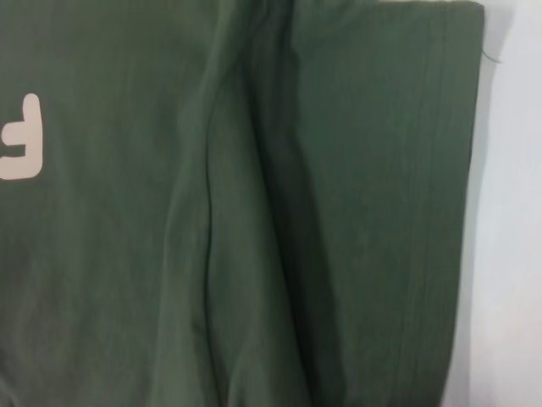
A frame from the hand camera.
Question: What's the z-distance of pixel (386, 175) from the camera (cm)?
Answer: 21.3 cm

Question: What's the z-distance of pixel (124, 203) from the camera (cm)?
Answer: 26.4 cm

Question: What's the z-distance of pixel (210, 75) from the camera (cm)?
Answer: 23.3 cm

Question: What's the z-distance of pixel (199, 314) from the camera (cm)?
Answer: 22.5 cm

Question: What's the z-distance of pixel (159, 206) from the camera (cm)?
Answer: 25.5 cm

